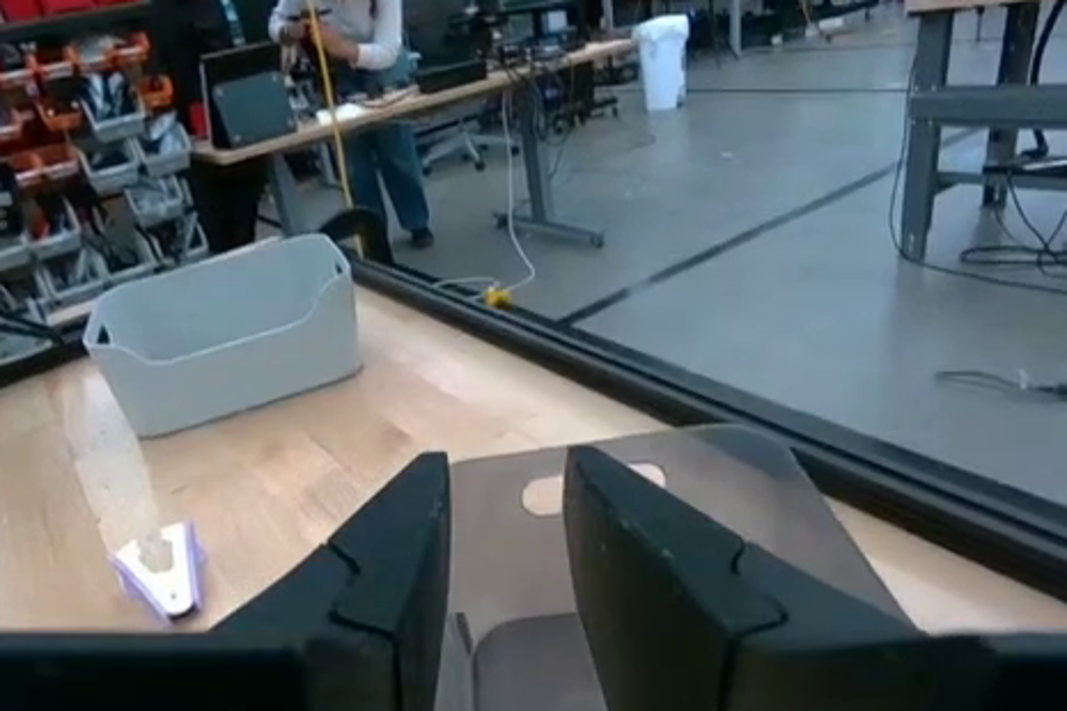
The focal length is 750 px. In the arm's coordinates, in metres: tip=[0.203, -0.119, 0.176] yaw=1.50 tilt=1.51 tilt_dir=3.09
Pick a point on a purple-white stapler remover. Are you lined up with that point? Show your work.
Purple-white stapler remover: at (166, 588)
Where the gripper would land if lowered straight down: below the picture
Error right in the picture ≈ -0.179 m
Error up in the picture ≈ 0.194 m
Picture right, in the arm's axes = (cos(yaw), sin(yaw)) = (cos(1.50), sin(1.50)) = (0.071, 0.997)
Picture up, in the arm's axes = (-sin(yaw), cos(yaw)) = (-0.997, 0.071)
Move = error right × picture right + error up × picture up = -0.179 × (0.071, 0.997) + 0.194 × (-0.997, 0.071) = (-0.206, -0.165) m
Goal = tip + move = (0.203, -0.119) + (-0.206, -0.165) = (-0.003, -0.284) m
Length of the move = √((-0.206)² + (-0.165)²) = 0.264 m
Lined up (within 0.02 m)? 0.264 ≥ 0.02, so no
